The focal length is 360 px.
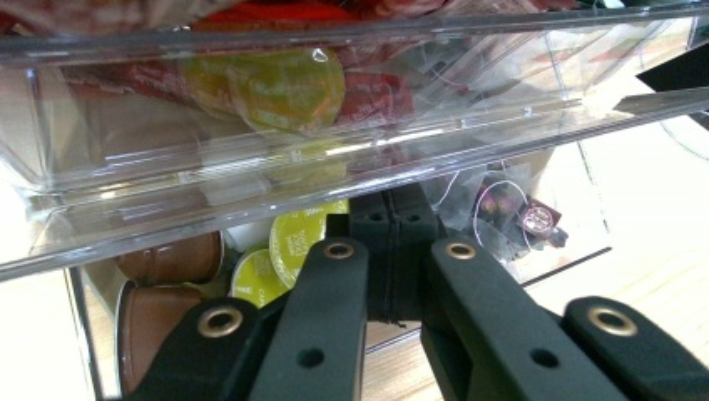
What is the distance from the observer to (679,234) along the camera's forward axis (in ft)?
1.087

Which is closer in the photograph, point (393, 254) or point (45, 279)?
point (393, 254)

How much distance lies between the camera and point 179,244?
0.158 metres

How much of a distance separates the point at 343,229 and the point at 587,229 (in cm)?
30.4

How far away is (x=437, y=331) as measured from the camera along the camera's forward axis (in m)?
0.078

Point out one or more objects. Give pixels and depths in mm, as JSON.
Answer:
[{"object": "yellow-green capsules", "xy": [288, 249], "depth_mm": 155}]

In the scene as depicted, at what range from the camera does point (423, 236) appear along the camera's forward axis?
8.5cm

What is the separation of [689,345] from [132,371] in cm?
35.7

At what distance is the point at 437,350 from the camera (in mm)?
75

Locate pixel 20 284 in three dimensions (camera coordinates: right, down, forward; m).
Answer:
(-0.200, 0.050, 0.216)

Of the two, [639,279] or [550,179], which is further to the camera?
[639,279]

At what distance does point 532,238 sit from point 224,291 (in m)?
0.178

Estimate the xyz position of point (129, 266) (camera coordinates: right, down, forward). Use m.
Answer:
(-0.095, 0.028, 0.152)

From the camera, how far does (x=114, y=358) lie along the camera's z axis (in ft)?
0.413

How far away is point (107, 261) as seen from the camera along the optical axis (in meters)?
0.150

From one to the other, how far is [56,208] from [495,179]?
20.9 cm

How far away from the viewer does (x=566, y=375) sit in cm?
4.7

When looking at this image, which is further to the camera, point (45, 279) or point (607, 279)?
point (607, 279)
